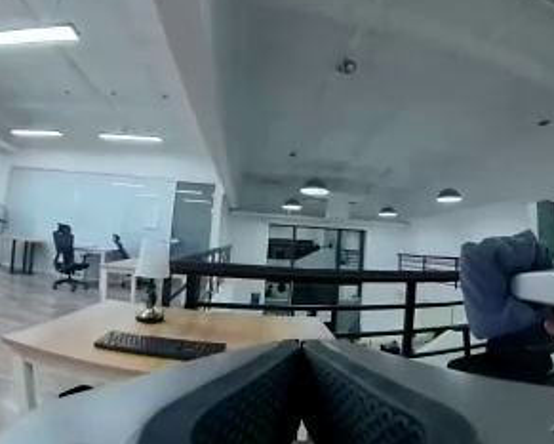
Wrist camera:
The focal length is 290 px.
Find the distance between pixel (311, 37) and pixel (69, 338). (Unit: cm) Round it. Leave out the unit.
Answer:
329
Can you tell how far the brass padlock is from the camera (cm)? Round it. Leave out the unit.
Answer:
not in view
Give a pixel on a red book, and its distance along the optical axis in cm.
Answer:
no red book in this image
